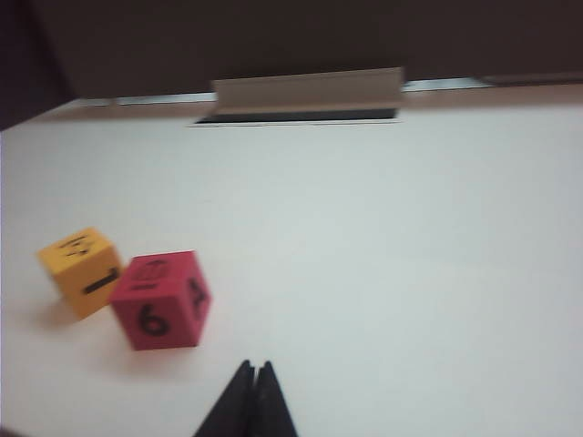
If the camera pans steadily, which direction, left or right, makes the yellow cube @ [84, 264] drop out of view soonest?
right

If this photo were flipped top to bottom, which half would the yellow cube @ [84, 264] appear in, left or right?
left

